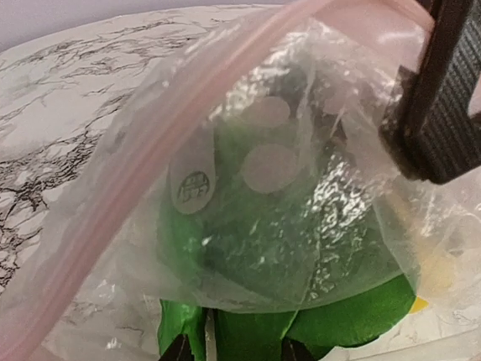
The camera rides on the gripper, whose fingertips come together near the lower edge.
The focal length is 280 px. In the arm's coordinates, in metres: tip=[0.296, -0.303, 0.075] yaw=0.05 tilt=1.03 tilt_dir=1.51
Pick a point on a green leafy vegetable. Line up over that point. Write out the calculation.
Green leafy vegetable: at (254, 345)
Going straight down, the gripper lands at: (224, 351)
Error right in the picture ~ 0.012 m
Error up in the picture ~ 0.002 m
Picture right, in the arm's axes = (cos(yaw), sin(yaw)) = (cos(0.05), sin(0.05)) = (0.999, 0.050)
Picture up, in the arm's axes = (-sin(yaw), cos(yaw)) = (-0.050, 0.999)
Move = error right * picture right + error up * picture up = 0.012 * (0.999, 0.050) + 0.002 * (-0.050, 0.999) = (0.012, 0.003) m
Goal = tip + move = (0.296, -0.303) + (0.012, 0.003) = (0.308, -0.300) m
Length of the move = sqrt(0.012**2 + 0.003**2) = 0.012 m
Lined up before moving (within 0.02 m)? 0.012 < 0.02, so yes
